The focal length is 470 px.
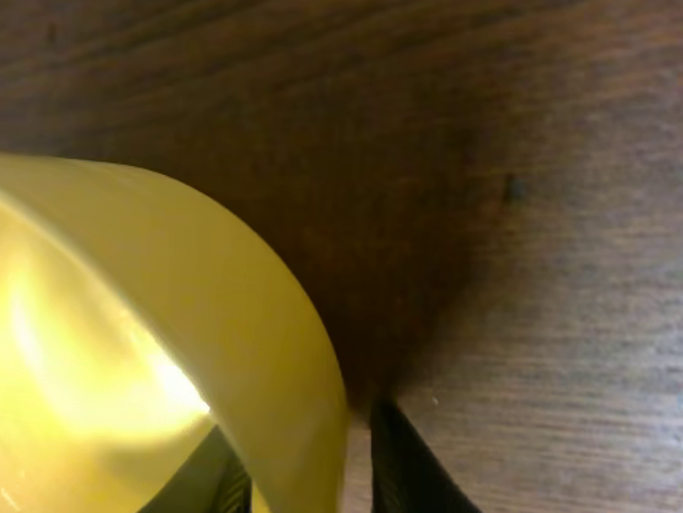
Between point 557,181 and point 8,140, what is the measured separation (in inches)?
4.85

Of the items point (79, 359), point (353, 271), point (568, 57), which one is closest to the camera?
point (568, 57)

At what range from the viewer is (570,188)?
0.075m

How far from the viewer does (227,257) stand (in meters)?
0.074

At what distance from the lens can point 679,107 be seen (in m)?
0.068

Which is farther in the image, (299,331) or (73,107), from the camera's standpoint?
(73,107)

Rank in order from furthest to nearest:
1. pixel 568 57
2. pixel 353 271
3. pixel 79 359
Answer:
1. pixel 79 359
2. pixel 353 271
3. pixel 568 57

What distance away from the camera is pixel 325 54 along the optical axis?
80 millimetres

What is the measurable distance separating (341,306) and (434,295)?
0.062ft

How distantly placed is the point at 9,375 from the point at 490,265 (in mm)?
121

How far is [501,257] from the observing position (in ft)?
0.271

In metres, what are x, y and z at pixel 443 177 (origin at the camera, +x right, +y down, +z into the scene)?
(0.017, -0.013, 0.081)

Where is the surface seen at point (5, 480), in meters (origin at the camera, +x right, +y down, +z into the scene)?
(-0.086, 0.057, 0.113)

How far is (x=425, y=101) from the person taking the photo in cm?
7.8

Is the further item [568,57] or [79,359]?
[79,359]

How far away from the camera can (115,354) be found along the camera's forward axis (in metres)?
0.117

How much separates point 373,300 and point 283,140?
3.5cm

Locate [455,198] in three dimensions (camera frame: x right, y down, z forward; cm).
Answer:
(1.9, -1.0, 8.2)

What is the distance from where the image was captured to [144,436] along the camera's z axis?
0.122m

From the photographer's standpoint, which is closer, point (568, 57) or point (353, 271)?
point (568, 57)

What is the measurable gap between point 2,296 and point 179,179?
6.0 centimetres

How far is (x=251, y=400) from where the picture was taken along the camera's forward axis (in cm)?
6.3
